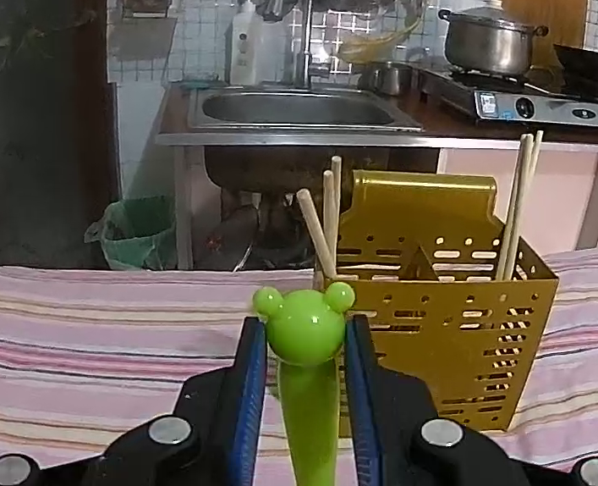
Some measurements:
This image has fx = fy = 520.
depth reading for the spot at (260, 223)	1.56 meters.
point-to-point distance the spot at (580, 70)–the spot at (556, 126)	0.30 meters.
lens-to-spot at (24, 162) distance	1.52 meters.
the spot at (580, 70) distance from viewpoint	1.35 meters.
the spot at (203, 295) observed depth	0.48 meters.
